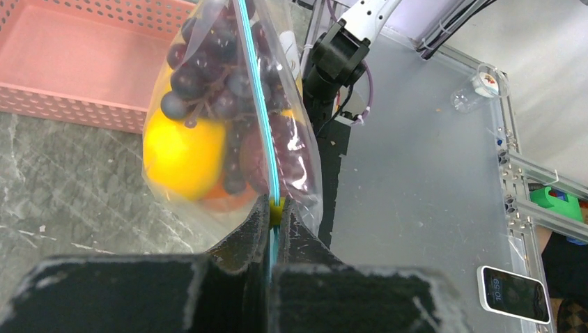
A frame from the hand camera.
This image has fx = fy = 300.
Find which of the spot at [344, 78] and the spot at [315, 33] lies farther from the camera.
A) the spot at [315, 33] B) the spot at [344, 78]
=> A) the spot at [315, 33]
What depth does the camera see the spot at [524, 104] at?
A) 139 inches B) 256 inches C) 41 inches D) 76 inches
=> C) 41 inches
camera to the spot at [99, 69] distance pls
A) 18 inches B) 30 inches
=> A) 18 inches
Check whether the distance from the camera to the spot at [534, 196] is below 20 inches.
A) No B) Yes
=> A) No
distance from camera to the spot at [492, 43]?
A) 35 inches B) 49 inches
=> A) 35 inches
How far from the camera would you say the spot at [25, 192] is?
A) 9 inches B) 23 inches C) 14 inches D) 6 inches
=> C) 14 inches
